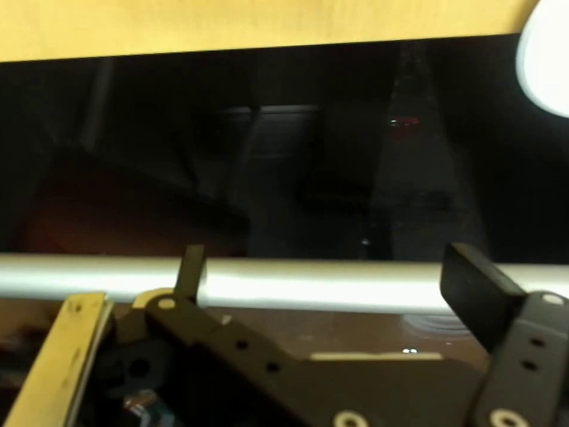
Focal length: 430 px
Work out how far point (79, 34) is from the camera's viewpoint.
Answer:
333 mm
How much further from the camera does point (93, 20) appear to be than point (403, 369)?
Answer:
231 mm
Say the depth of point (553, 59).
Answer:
333 mm
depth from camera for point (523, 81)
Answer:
344 mm
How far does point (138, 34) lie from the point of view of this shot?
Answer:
331 mm
